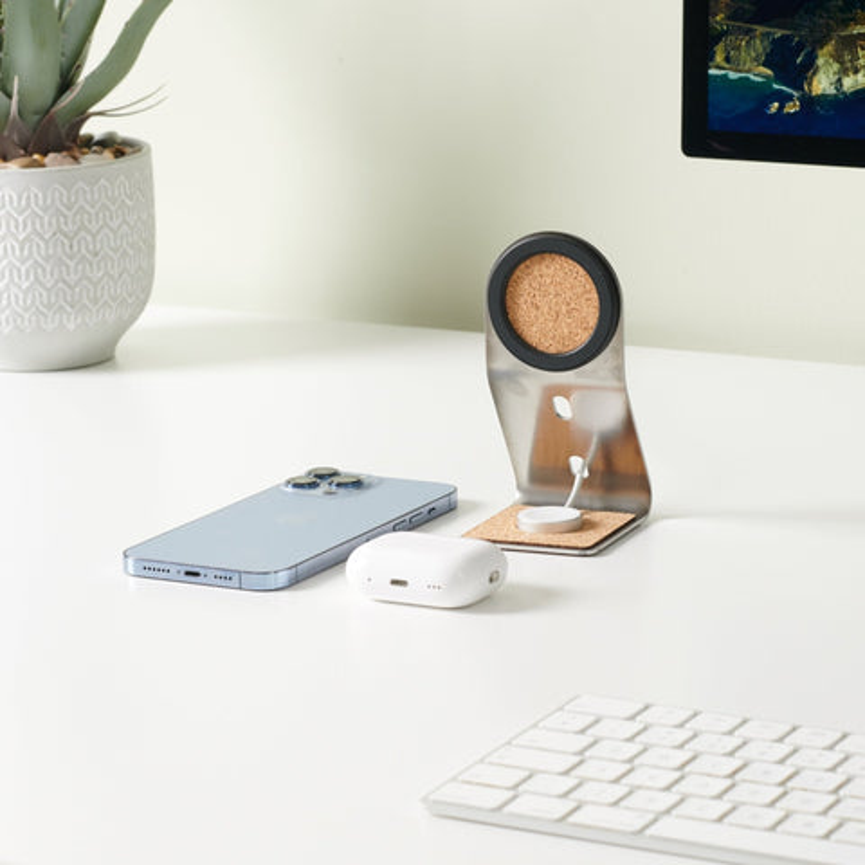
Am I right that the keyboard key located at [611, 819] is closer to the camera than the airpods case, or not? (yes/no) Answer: yes
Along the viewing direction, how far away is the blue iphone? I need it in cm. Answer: 114.9 centimeters
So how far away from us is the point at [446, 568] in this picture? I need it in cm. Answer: 106.9 centimeters
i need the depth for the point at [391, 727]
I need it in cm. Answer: 96.8 centimeters
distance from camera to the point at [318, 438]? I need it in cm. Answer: 130.6 centimeters
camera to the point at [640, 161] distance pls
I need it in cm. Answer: 150.0 centimeters
